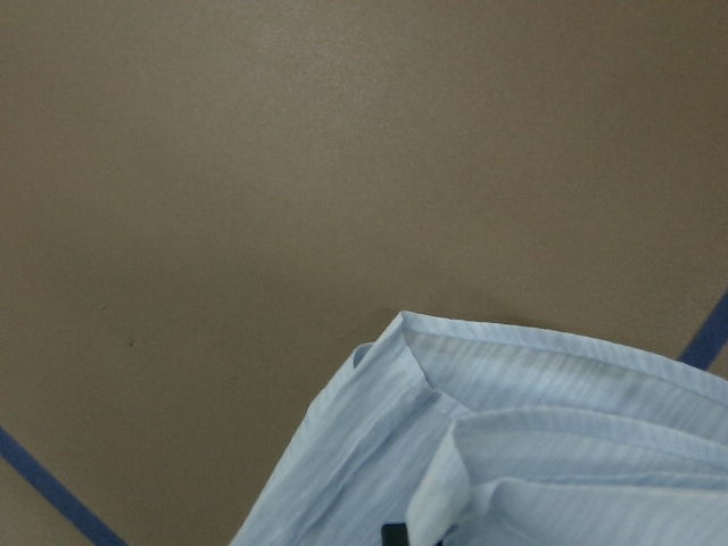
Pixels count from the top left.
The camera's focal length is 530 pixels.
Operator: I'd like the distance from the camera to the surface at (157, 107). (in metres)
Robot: 0.240 m.
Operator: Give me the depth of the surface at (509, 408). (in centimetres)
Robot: 19.7 cm.
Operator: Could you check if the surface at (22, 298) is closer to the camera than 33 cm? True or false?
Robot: True.
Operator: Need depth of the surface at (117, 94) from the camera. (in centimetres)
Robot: 24.5 cm.
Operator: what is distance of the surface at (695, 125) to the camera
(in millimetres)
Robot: 196 mm.
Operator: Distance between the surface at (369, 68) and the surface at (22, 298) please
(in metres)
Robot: 0.191 m.
